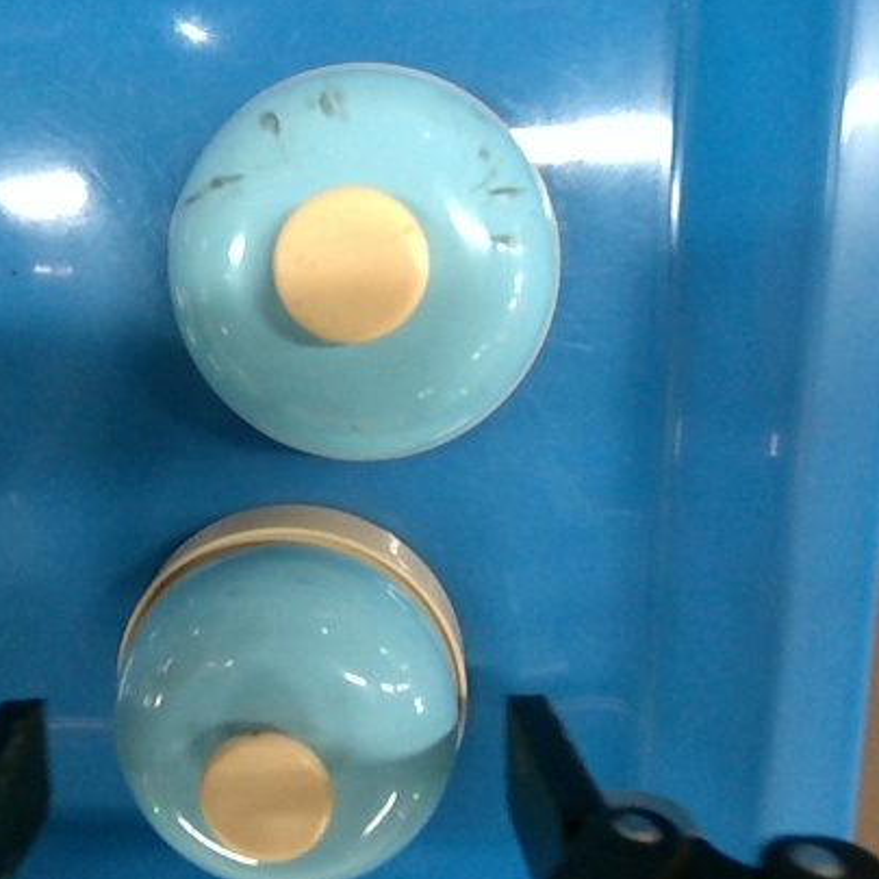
Where is the bell at (294, 721) left-right relative to the gripper fingers, and how far? [millimeters] Answer in JSON. Count right as positive. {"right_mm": 5}
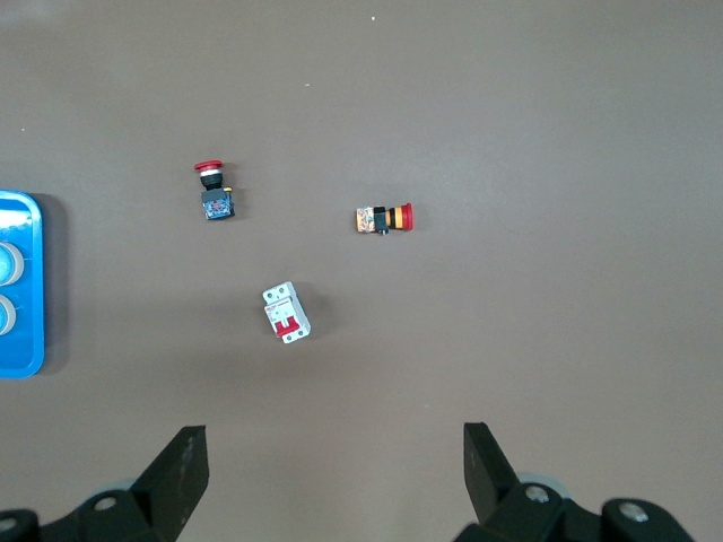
Where is the breaker left-right relative to the gripper fingers, and how far? [millimeters] Answer in JSON. Positive means right. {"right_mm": -86}
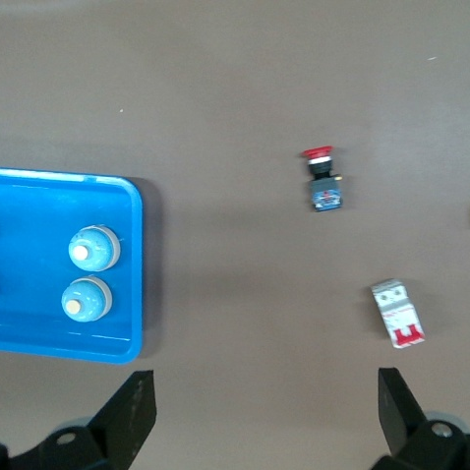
Where is the bells left-right relative to the gripper fingers, and how far? [millimeters] Answer in JSON. Use signs: + is right. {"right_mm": -246}
